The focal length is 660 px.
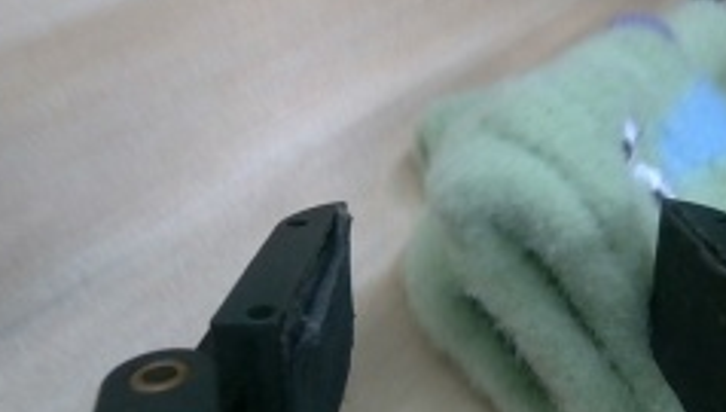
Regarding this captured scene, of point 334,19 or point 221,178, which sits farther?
point 334,19

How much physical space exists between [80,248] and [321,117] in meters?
0.055

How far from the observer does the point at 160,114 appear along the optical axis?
140mm

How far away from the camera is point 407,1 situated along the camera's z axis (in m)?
0.173

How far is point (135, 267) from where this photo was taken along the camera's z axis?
125 millimetres

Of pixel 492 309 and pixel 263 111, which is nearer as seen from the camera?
pixel 492 309

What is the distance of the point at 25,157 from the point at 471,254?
0.082m

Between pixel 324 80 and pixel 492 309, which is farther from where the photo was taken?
pixel 324 80

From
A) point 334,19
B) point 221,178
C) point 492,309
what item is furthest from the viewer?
point 334,19

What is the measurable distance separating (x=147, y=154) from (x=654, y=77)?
9.9 centimetres

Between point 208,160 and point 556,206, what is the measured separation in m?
0.071

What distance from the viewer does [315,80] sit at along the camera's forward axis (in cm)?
15.4

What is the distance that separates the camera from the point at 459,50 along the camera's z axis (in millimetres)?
170

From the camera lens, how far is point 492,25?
178 millimetres

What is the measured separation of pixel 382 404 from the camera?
0.125m

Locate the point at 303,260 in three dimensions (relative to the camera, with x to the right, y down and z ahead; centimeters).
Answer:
(-0.7, 0.7, 8.4)

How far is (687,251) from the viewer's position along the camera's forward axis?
8.0 cm

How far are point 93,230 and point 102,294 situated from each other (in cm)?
1.2

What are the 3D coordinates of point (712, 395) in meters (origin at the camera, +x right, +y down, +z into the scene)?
(0.042, 0.023, 0.074)

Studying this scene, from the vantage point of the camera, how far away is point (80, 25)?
0.471ft

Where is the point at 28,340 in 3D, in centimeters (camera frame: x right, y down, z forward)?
(-5.3, 2.2, 11.5)

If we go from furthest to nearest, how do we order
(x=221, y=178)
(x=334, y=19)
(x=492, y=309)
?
(x=334, y=19)
(x=221, y=178)
(x=492, y=309)

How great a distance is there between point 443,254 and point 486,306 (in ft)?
0.041
